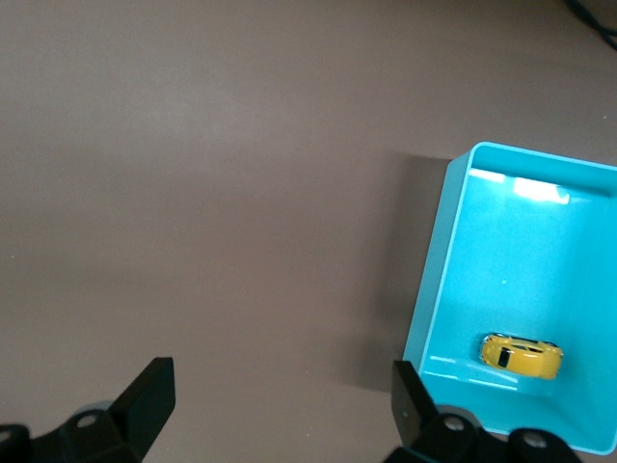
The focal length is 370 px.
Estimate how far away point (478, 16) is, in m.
0.464
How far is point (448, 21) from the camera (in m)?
0.466
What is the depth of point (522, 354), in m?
0.478
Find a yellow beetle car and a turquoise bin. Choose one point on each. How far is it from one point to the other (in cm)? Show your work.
Yellow beetle car: at (522, 356), depth ≈ 47.8 cm
Turquoise bin: at (522, 259), depth ≈ 49.5 cm
Offset in the image plane ≈ 12.4 cm
Depth offset = 49.5 - 47.8 = 1.7 cm
Distance = √(offset in the image plane² + depth offset²) = √(12.4² + 1.7²) = 12.5 cm
